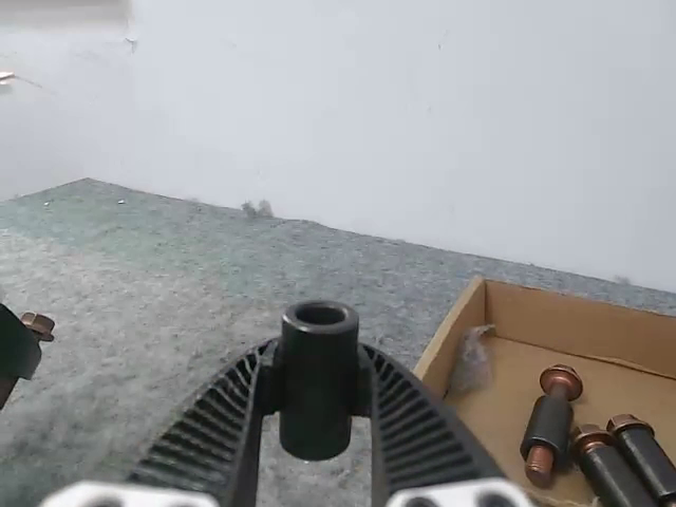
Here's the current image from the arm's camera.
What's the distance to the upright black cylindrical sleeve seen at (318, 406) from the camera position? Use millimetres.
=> 117 millimetres, roughly.
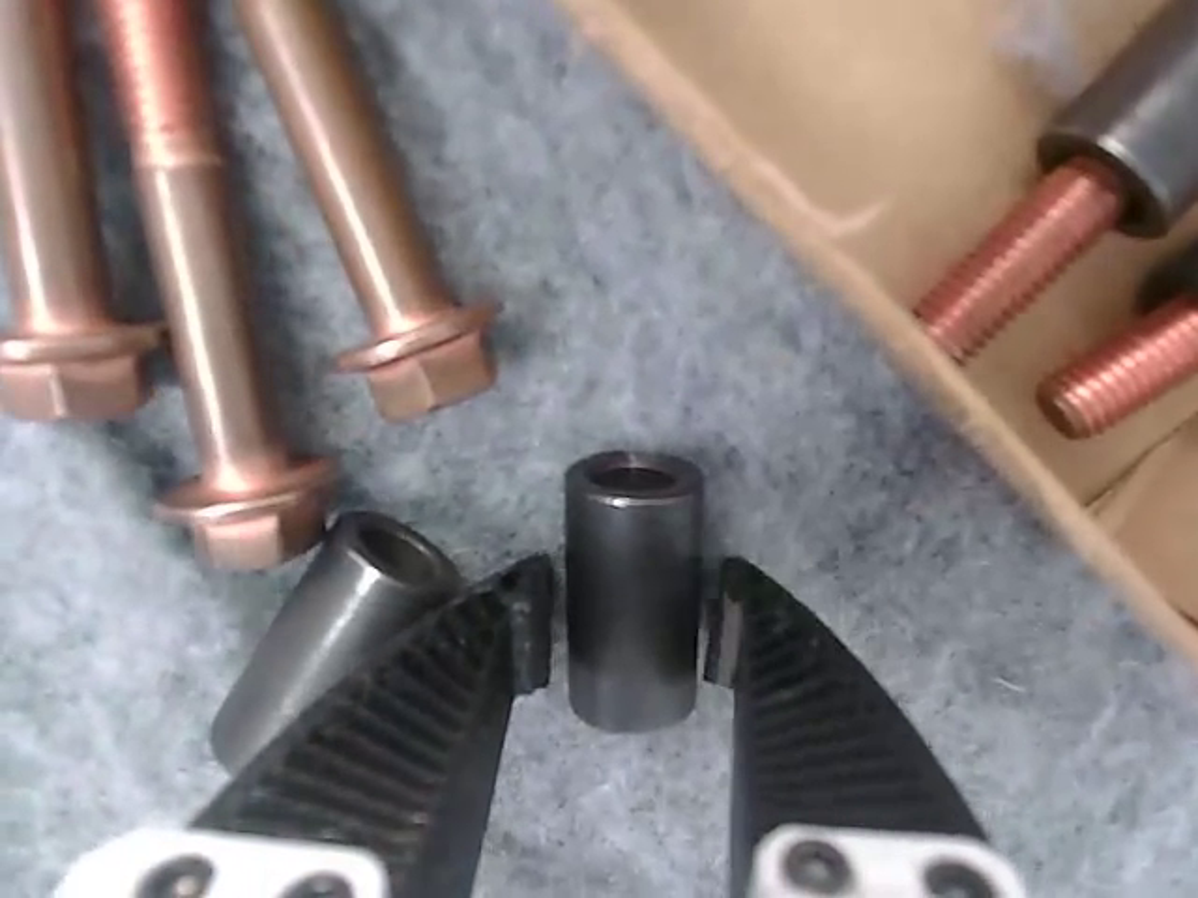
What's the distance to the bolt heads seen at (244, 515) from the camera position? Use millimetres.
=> 104 millimetres, roughly.
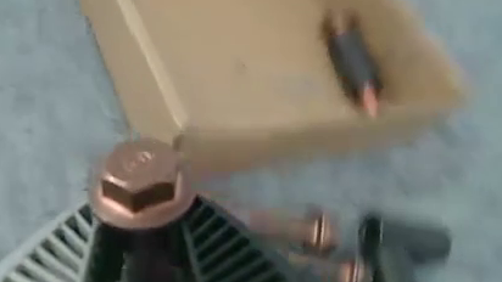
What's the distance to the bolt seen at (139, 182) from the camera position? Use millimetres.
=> 110 millimetres, roughly.
